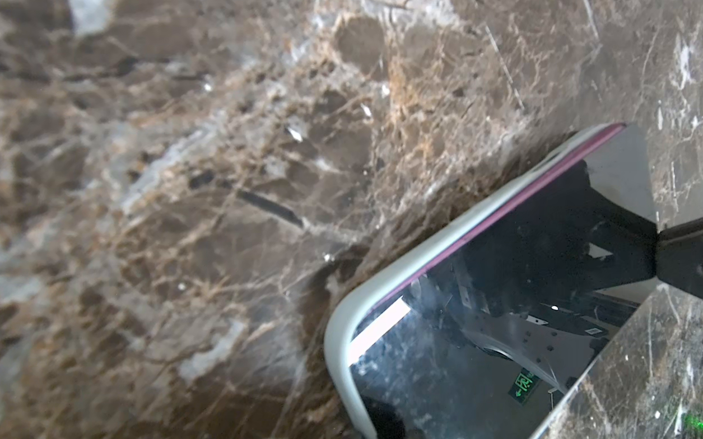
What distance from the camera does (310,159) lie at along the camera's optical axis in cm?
9.6

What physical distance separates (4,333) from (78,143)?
33 millimetres

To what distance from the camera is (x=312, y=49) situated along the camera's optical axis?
0.10 m

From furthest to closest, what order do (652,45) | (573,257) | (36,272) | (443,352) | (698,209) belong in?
(698,209) > (652,45) > (573,257) > (443,352) > (36,272)

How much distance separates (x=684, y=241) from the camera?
137 millimetres

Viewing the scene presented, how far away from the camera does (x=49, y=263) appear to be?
0.07 m

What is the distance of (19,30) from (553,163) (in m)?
0.14

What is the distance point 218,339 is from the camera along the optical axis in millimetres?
84

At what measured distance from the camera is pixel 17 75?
0.07m

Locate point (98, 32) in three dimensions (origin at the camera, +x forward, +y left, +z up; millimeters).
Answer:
(77, 47, 33)

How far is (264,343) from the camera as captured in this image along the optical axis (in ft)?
0.29

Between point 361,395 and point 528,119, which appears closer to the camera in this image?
point 361,395

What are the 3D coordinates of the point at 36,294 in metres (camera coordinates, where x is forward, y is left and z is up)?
(0.070, 0.055, -0.013)

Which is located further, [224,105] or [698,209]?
[698,209]

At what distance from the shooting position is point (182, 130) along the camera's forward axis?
82 mm

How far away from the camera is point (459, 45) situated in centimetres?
12.1

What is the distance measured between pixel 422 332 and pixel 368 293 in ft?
0.06

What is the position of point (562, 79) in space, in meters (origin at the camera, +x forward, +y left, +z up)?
(0.148, -0.086, 0.053)

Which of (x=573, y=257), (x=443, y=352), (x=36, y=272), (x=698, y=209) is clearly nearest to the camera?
(x=36, y=272)

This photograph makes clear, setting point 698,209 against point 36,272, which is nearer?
point 36,272

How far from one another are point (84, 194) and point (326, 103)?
5.5 cm

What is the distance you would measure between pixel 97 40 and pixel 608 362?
0.21 meters
